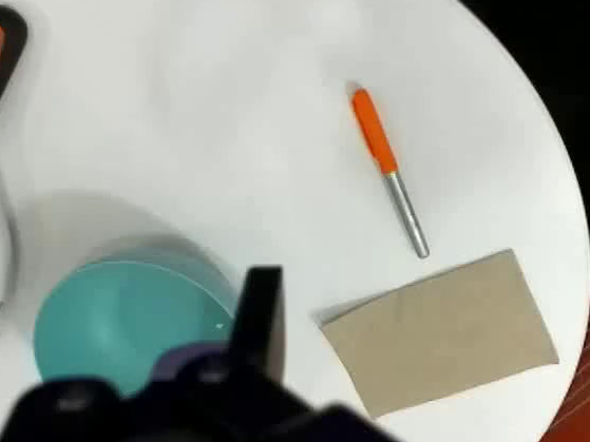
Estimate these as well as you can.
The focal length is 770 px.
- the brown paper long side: 16.6 cm
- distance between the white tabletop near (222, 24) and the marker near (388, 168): 15.7 cm
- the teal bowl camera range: 64.1 cm
